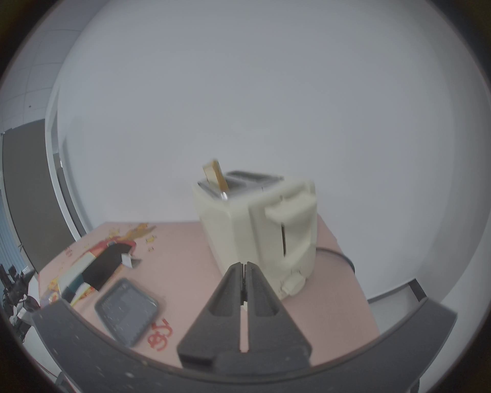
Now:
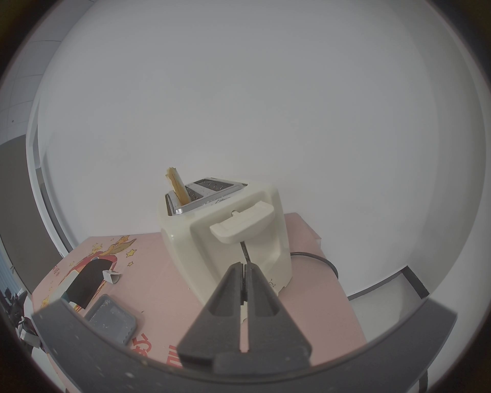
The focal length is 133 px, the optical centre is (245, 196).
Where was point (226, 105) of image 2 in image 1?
[258, 104]
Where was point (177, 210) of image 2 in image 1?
[222, 195]
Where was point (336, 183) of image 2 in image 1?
[357, 186]
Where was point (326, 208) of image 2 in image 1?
[344, 210]
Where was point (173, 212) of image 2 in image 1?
[216, 197]
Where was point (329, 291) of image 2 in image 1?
[348, 285]
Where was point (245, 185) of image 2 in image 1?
[281, 177]
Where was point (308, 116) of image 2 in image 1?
[335, 119]
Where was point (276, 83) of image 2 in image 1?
[306, 86]
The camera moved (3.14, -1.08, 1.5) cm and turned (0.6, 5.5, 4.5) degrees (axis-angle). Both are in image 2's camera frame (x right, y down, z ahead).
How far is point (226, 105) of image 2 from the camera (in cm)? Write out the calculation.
Same point in image 1: (258, 104)
Lens distortion: too large to triangulate
Depth ≈ 27.7 cm
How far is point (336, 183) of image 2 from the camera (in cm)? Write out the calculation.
Same point in image 1: (357, 186)
Lens distortion: too large to triangulate
Depth ≈ 33.8 cm
